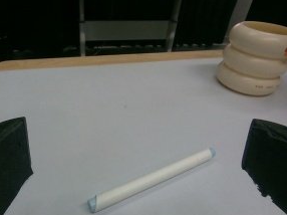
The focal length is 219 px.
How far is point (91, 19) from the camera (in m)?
1.676
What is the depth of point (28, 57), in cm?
181.8
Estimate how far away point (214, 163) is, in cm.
23.6
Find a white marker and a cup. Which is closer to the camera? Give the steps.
White marker: pixel (152, 180), depth ≈ 20.6 cm
Cup: pixel (260, 57), depth ≈ 32.8 cm
Depths: 20.6 < 32.8
Answer: white marker
